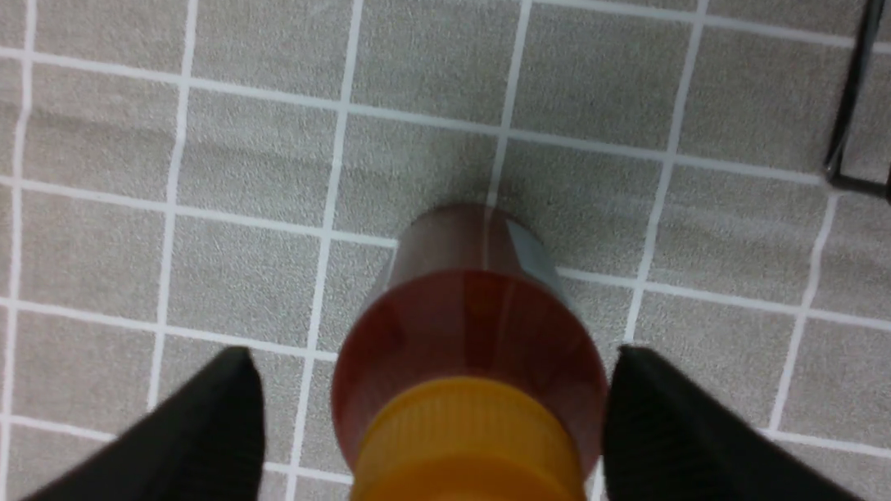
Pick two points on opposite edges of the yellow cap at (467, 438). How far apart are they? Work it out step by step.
Actual size ≈ 2.7 cm
Edges: (364, 438), (571, 438)
Apparent size = 571 − 364 = 207 px
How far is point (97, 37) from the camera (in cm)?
23.2
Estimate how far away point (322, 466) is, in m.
0.244
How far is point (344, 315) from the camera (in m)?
0.237
